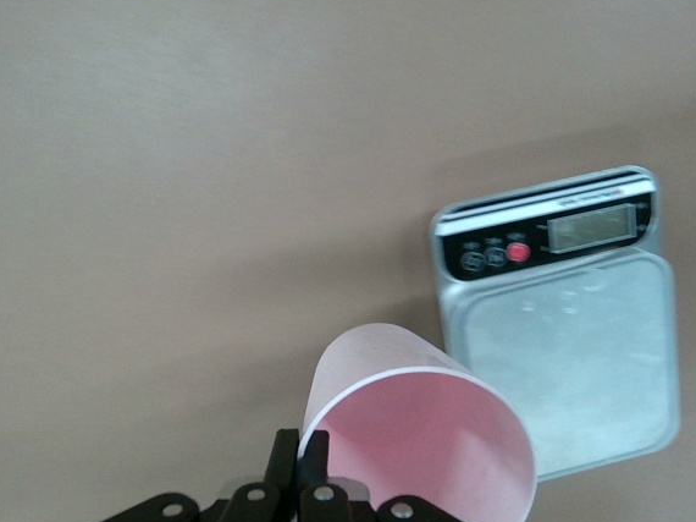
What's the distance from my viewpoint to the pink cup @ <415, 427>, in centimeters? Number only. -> 23.7
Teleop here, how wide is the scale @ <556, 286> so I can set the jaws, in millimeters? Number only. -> 147
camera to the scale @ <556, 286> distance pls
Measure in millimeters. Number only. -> 292
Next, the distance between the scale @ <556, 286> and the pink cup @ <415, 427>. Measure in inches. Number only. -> 5.2
